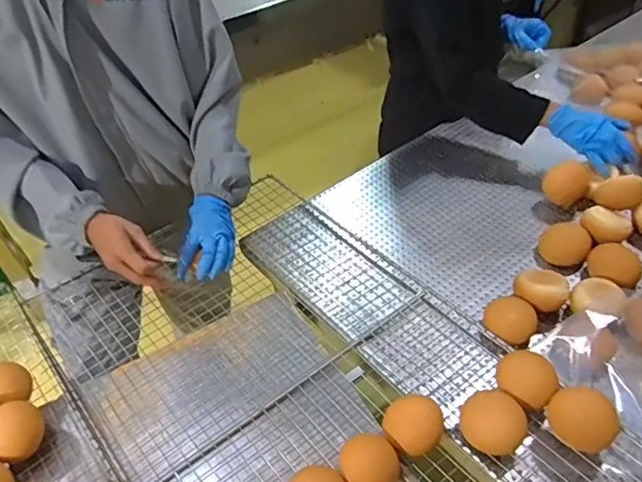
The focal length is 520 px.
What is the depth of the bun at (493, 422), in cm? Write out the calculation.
Opposite edges: (458, 422), (528, 422)
Actual span ≈ 9.1 cm
Span in pixels = 528 − 458 = 70 px
Distance from the camera = focal length × actual span ÷ span in pixels = 520 × 9.1 ÷ 70 = 67.6 cm
